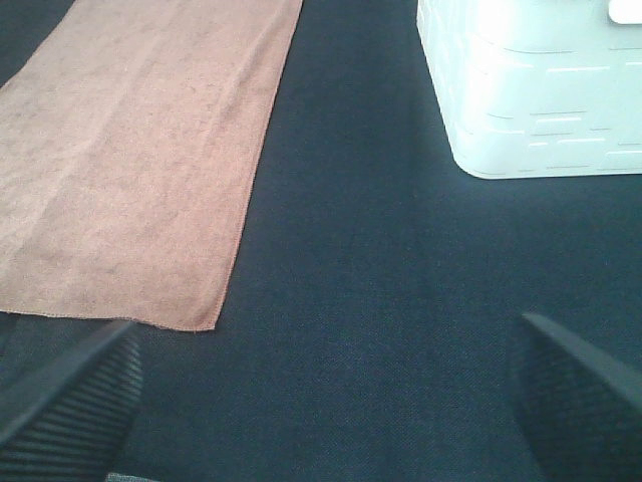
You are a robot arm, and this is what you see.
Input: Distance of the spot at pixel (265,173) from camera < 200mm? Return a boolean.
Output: False
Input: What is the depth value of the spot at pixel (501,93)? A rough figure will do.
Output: Approximately 312mm.
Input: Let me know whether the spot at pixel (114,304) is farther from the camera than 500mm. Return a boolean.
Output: False
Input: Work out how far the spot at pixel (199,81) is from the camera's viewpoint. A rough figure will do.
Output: Approximately 435mm.
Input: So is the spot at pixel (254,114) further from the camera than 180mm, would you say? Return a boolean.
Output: True
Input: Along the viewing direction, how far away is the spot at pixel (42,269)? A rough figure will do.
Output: Approximately 323mm.
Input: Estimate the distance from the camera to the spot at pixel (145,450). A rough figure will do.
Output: Approximately 263mm.
